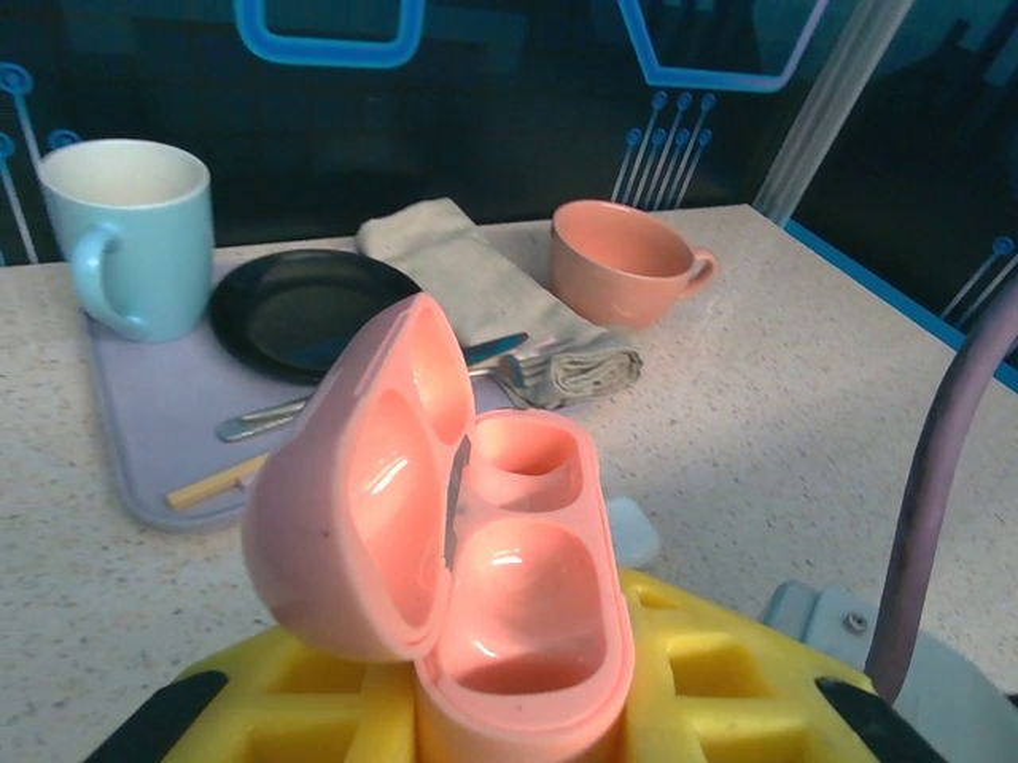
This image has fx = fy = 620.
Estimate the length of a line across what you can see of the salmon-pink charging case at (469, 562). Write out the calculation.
Real size ≈ 4.3 cm
Edge pixels: (309, 406), (620, 710)
Apparent size = √((620 - 309)² + (710 - 406)²) = 435 px
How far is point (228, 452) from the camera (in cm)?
34.7
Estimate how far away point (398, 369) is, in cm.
7.6
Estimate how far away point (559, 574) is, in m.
0.073
